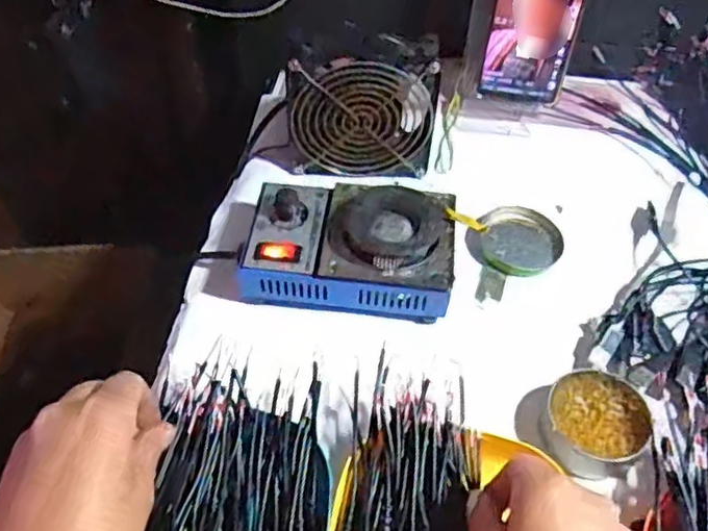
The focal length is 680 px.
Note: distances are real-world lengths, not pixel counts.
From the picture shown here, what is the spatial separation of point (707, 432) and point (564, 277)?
0.162m

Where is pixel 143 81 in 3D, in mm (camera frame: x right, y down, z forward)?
(-245, -213, 787)

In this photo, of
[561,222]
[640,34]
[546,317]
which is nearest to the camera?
[546,317]

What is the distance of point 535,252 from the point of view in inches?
21.32

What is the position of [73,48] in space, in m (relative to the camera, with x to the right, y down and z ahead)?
(-0.304, -0.235, 0.734)

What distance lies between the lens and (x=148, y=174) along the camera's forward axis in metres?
0.855

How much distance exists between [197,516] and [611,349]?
291 mm

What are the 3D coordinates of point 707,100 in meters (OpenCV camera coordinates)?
(0.326, -0.152, 0.633)

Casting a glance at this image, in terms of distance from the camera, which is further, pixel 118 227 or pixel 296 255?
pixel 118 227

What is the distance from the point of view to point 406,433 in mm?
397

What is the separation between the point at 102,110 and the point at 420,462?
23.51 inches

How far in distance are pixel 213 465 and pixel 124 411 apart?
8.5 centimetres

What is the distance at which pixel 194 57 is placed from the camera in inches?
31.02

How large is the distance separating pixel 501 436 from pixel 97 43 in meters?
0.597

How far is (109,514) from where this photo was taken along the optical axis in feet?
1.000

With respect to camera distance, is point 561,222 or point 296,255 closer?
point 296,255

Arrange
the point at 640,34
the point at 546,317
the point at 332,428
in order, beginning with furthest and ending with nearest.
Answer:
the point at 640,34, the point at 546,317, the point at 332,428

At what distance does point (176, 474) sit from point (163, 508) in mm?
20

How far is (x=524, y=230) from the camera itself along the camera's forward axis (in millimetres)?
552

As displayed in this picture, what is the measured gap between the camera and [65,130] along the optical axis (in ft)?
2.581

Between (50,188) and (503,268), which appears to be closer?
(503,268)

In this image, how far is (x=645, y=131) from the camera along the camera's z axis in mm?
649

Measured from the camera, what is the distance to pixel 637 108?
66.2 cm
